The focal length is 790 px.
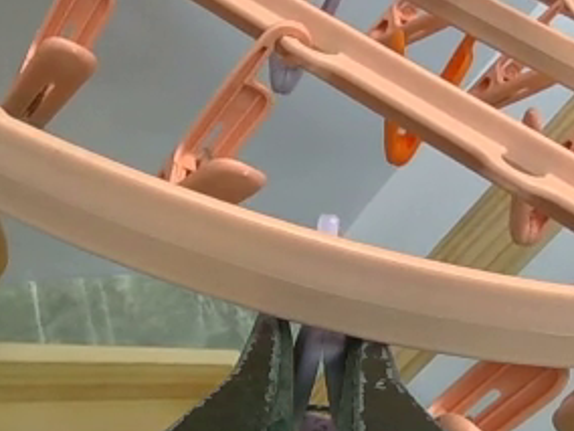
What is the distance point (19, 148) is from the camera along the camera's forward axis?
0.391 feet

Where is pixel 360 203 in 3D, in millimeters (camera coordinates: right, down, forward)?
(87, -14, 921)

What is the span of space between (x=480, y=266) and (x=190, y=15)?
285 mm

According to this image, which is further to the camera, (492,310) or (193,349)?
(193,349)

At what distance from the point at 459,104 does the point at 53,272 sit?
587 millimetres

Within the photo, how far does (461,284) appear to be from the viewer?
12.1 centimetres

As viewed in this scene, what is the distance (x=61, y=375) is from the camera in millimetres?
586

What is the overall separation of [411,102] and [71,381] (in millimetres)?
493

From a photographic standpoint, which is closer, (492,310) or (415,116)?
(492,310)

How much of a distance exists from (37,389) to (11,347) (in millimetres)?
40

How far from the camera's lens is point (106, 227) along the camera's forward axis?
4.74 inches

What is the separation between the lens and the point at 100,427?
0.600m

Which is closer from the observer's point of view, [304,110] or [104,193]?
[104,193]

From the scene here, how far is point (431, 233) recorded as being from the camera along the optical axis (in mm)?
875

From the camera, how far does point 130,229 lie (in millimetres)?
120

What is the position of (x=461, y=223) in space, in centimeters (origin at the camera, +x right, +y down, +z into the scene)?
(11.0, 0.5, 48.7)

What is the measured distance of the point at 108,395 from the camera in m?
0.622
